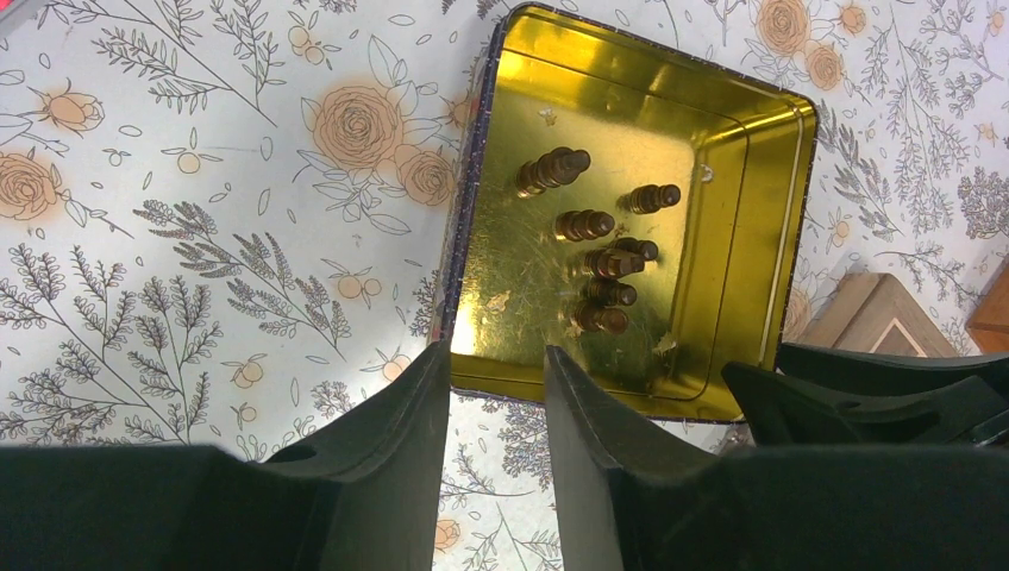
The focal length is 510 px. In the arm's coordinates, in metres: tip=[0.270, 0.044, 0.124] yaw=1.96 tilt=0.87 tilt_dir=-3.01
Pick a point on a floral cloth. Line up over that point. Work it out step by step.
Floral cloth: at (229, 130)
Spot straight below the gripper: (438, 319)
Offset right in the image ≈ -0.094 m
Offset up in the image ≈ 0.088 m
Image right, in the arm's axes = (cos(yaw), sin(yaw)) = (cos(1.96), sin(1.96)) = (-0.379, 0.925)
Image up, in the arm's axes = (-sin(yaw), cos(yaw)) = (-0.925, -0.379)
Move = offset right * image right + offset up * image up = -0.094 * (-0.379, 0.925) + 0.088 * (-0.925, -0.379) = (-0.046, -0.120) m
Goal = tip + move = (0.270, 0.044) + (-0.046, -0.120) = (0.224, -0.076) m
Length of the move = sqrt((-0.046)^2 + (-0.120)^2) = 0.129 m
Lined up to begin with (within 0.02 m)? 0.129 >= 0.02, so no
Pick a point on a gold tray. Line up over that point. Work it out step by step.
Gold tray: at (674, 121)
Spot straight below the gripper: (438, 319)
Offset right in the image ≈ 0.129 m
Offset up in the image ≈ 0.107 m
Image right, in the arm's axes = (cos(yaw), sin(yaw)) = (cos(1.96), sin(1.96)) = (-0.379, 0.925)
Image up, in the arm's axes = (-sin(yaw), cos(yaw)) = (-0.925, -0.379)
Move = offset right * image right + offset up * image up = 0.129 * (-0.379, 0.925) + 0.107 * (-0.925, -0.379) = (-0.148, 0.079) m
Goal = tip + move = (0.270, 0.044) + (-0.148, 0.079) = (0.122, 0.123) m
Length of the move = sqrt((-0.148)^2 + 0.079^2) = 0.168 m
Lined up to begin with (within 0.02 m)? 0.168 >= 0.02, so no
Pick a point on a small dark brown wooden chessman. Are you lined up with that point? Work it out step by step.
Small dark brown wooden chessman: at (547, 173)
Spot straight below the gripper: (438, 319)
Offset right in the image ≈ 0.049 m
Offset up in the image ≈ 0.071 m
Image right, in the arm's axes = (cos(yaw), sin(yaw)) = (cos(1.96), sin(1.96)) = (-0.379, 0.925)
Image up, in the arm's axes = (-sin(yaw), cos(yaw)) = (-0.925, -0.379)
Move = offset right * image right + offset up * image up = 0.049 * (-0.379, 0.925) + 0.071 * (-0.925, -0.379) = (-0.084, 0.018) m
Goal = tip + move = (0.270, 0.044) + (-0.084, 0.018) = (0.186, 0.062) m
Length of the move = sqrt((-0.084)^2 + 0.018^2) = 0.086 m
Lined up (within 0.02 m)? 0.086 >= 0.02, so no
